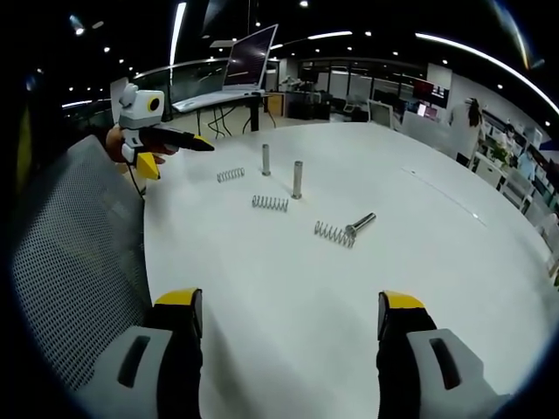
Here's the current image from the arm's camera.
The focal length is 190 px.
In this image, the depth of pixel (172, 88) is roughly 405.6 centimetres.
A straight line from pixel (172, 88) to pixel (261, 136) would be 623.4 centimetres long.
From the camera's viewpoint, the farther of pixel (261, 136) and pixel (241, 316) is pixel (261, 136).
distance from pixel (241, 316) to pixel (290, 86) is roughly 598.0 centimetres
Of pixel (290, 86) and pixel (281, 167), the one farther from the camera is pixel (290, 86).
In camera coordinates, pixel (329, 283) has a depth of 17.4 centimetres.
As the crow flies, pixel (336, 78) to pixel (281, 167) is 626.4 centimetres.
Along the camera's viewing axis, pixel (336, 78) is 465.3 centimetres out.
